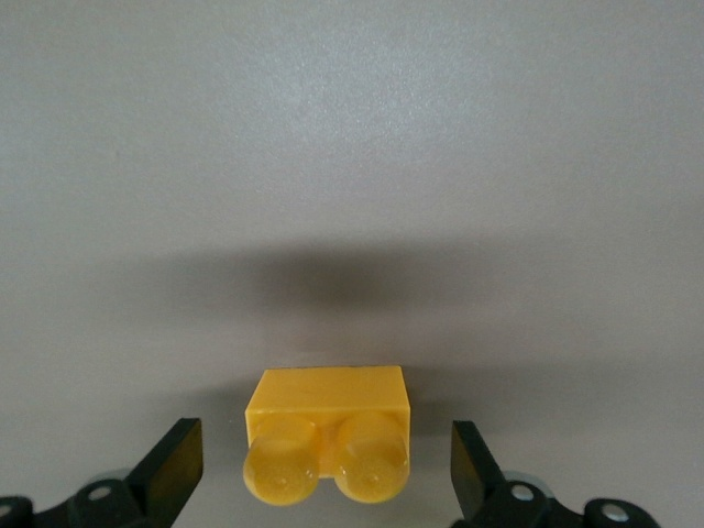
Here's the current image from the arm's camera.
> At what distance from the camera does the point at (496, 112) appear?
Approximately 6.8 inches.
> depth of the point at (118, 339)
7.5 inches, roughly.
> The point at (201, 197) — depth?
Estimated at 7.1 inches.
